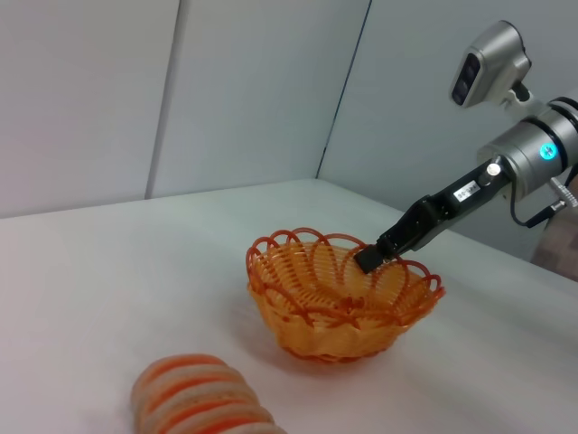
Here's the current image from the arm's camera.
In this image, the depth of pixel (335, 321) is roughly 0.349 meters.
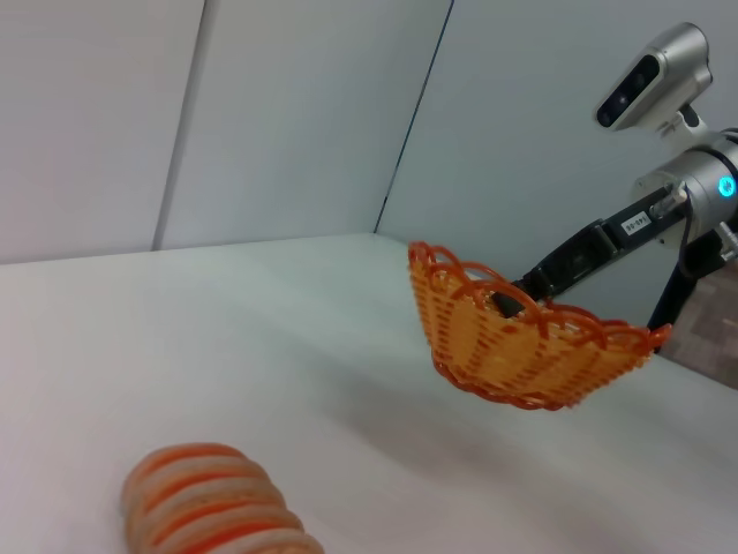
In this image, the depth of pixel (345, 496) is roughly 0.350 meters.
